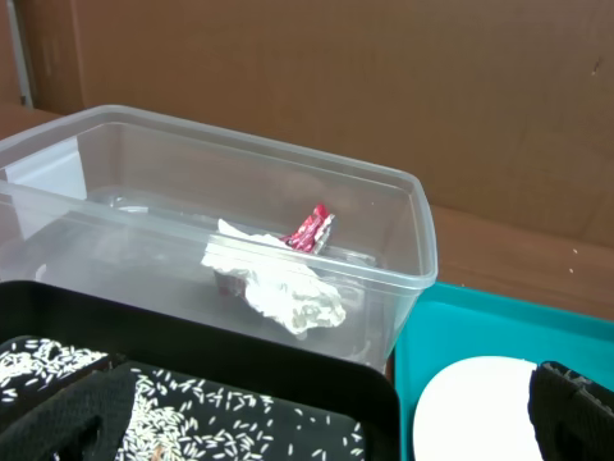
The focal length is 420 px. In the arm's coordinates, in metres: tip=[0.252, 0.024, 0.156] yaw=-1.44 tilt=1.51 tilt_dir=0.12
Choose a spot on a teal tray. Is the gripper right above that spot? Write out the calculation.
Teal tray: at (537, 334)
Where the gripper would land: below the image
Gap right in the image ≈ 0.239 m
Gap up in the image ≈ 0.233 m
Image right, in the arm's axes = (cos(yaw), sin(yaw)) = (cos(-1.44), sin(-1.44)) = (0.130, -0.991)
Image up, in the arm's axes = (-sin(yaw), cos(yaw)) = (0.991, 0.130)
Move = gap right · image right + gap up · image up = 0.239 · (0.130, -0.991) + 0.233 · (0.991, 0.130) = (0.262, -0.207) m
Goal = tip + move = (0.252, 0.024) + (0.262, -0.207) = (0.514, -0.183) m
Length of the move = √(0.262² + (-0.207)²) = 0.334 m
Lined up (within 0.02 m)? 0.334 ≥ 0.02, so no
